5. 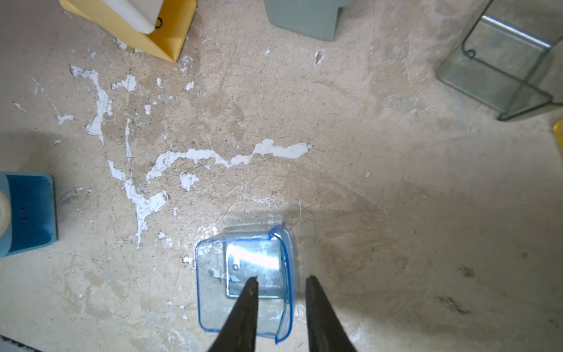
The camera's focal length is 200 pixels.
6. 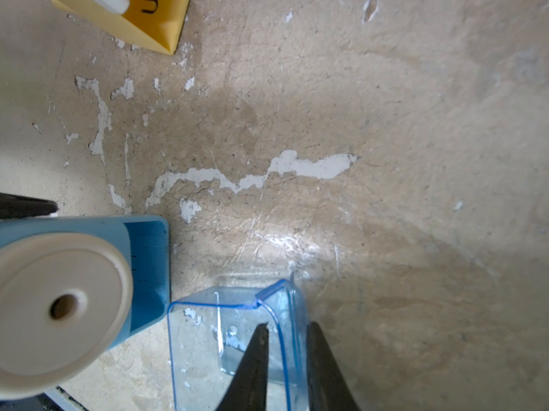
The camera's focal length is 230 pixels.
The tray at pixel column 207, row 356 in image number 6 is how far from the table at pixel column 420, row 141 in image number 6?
Roughly 14.8 cm.
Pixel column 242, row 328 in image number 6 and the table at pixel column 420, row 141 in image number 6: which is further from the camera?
pixel column 242, row 328 in image number 6
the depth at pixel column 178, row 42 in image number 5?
I'd estimate 15.4 cm.
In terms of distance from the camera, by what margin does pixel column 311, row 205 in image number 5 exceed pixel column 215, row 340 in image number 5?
By about 7.8 cm.
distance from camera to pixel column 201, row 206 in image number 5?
Roughly 15.0 cm from the viewpoint.
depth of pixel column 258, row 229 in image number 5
Maybe 14.3 cm.
